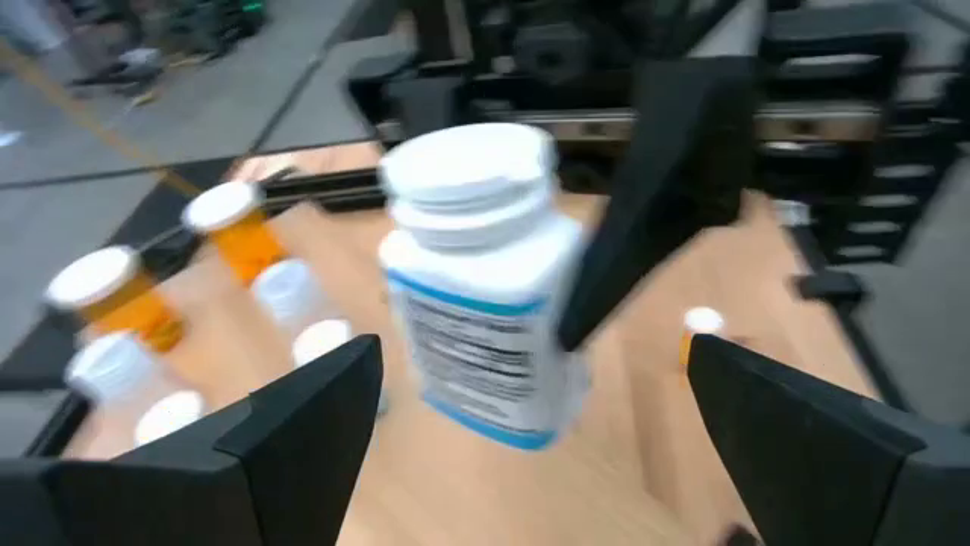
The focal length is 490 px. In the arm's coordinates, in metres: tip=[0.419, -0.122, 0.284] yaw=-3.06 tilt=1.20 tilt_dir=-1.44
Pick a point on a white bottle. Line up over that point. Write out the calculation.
White bottle: pixel (479, 251)
Where the gripper would land: (543, 432)
Offset right in the picture ≈ -0.010 m
Offset up in the picture ≈ 0.019 m
Picture right, in the arm's axes = (cos(yaw), sin(yaw)) = (cos(-3.06), sin(-3.06)) = (-0.997, -0.082)
Picture up, in the arm's axes = (-sin(yaw), cos(yaw)) = (0.082, -0.997)
Move = offset right · picture right + offset up · picture up = -0.010 · (-0.997, -0.082) + 0.019 · (0.082, -0.997) = (0.012, -0.018) m
Goal = tip + move = (0.419, -0.122) + (0.012, -0.018) = (0.431, -0.140) m
Length of the move = √(0.012² + (-0.018)²) = 0.022 m
Already lined up (within 0.02 m)? 0.022 ≥ 0.02, so no
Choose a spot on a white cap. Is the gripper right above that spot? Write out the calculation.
White cap: pixel (102, 270)
Where the gripper would land: (543, 432)
Offset right in the picture ≈ -0.259 m
Offset up in the picture ≈ 0.156 m
Picture right, in the arm's axes = (cos(yaw), sin(yaw)) = (cos(-3.06), sin(-3.06)) = (-0.997, -0.082)
Picture up, in the arm's axes = (-sin(yaw), cos(yaw)) = (0.082, -0.997)
Move = offset right · picture right + offset up · picture up = -0.259 · (-0.997, -0.082) + 0.156 · (0.082, -0.997) = (0.271, -0.134) m
Goal = tip + move = (0.419, -0.122) + (0.271, -0.134) = (0.690, -0.256) m
Length of the move = √(0.271² + (-0.134)²) = 0.302 m
Lined up (within 0.02 m)? 0.302 ≥ 0.02, so no
